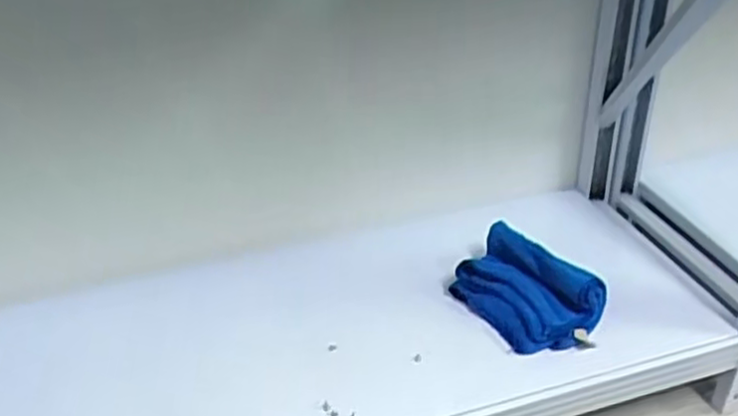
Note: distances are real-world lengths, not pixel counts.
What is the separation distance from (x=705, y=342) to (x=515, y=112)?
0.376 metres

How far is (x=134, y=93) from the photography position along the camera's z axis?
2.230 ft

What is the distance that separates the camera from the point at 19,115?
0.773 m

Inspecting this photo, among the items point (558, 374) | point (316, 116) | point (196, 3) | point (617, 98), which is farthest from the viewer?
point (617, 98)

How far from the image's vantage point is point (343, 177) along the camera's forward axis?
86.9cm

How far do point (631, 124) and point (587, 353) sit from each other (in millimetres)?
428

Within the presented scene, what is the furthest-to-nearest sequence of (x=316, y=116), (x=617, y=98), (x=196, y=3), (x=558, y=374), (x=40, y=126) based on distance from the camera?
(x=617, y=98) → (x=558, y=374) → (x=40, y=126) → (x=316, y=116) → (x=196, y=3)

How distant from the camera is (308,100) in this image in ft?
2.140

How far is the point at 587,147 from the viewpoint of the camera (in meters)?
1.180

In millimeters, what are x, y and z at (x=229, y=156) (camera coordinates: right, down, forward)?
(-152, -56, 786)

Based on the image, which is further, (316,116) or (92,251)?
(92,251)

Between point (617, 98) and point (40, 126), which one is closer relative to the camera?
point (40, 126)

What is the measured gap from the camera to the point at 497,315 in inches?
35.50

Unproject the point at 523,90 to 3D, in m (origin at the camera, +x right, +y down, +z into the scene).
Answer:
(0.205, -0.156, 0.959)

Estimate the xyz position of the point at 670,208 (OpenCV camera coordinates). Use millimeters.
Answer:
(527, 1, 1262)

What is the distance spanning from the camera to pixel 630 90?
3.502 ft

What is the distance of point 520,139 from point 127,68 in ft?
1.960

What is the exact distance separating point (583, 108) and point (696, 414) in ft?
1.551

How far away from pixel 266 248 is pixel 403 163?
0.816 feet

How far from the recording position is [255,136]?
2.412 ft

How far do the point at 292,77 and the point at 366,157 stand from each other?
26.4cm

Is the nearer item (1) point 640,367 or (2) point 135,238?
(1) point 640,367

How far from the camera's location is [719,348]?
2.931 feet
